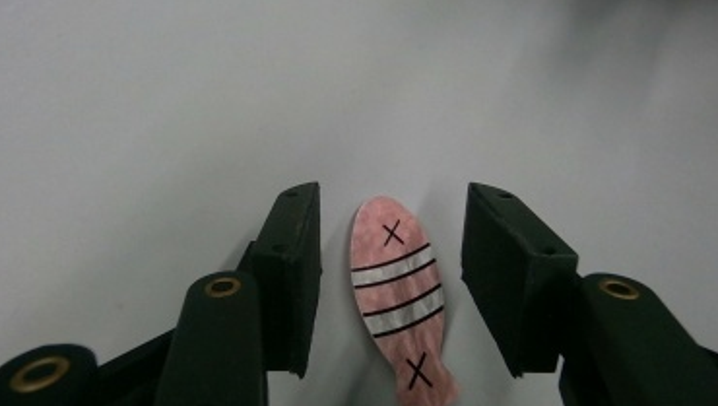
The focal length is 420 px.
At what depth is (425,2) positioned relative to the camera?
18.0cm

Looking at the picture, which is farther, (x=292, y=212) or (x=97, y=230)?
(x=97, y=230)

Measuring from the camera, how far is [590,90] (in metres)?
0.17

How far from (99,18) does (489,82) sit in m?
0.15

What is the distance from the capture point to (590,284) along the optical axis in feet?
0.22

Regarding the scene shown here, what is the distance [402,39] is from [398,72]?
0.02 m

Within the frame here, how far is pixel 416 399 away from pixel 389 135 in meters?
0.08

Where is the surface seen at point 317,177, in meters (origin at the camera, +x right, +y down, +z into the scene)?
(-0.013, -0.008, 0.132)

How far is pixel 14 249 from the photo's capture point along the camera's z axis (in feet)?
0.36

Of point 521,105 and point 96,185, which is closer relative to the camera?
point 96,185

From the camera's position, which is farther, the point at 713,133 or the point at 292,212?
the point at 713,133

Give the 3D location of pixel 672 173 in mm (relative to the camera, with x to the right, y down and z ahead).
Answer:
(112, -10, 149)

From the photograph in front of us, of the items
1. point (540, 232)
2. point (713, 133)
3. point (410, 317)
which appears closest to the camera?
point (540, 232)

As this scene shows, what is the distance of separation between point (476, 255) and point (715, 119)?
14.4 centimetres

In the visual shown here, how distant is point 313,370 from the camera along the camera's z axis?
0.346 ft

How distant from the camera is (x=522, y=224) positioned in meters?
0.08

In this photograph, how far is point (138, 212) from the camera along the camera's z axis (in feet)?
0.39

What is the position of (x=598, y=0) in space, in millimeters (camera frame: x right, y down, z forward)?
(114, -96, 196)

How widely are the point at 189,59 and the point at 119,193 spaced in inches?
2.23

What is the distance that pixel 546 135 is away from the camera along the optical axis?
15.1 cm

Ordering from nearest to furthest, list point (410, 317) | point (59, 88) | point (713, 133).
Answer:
point (410, 317) < point (59, 88) < point (713, 133)

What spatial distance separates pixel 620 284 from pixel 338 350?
0.07 m

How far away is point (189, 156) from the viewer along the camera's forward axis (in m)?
0.13
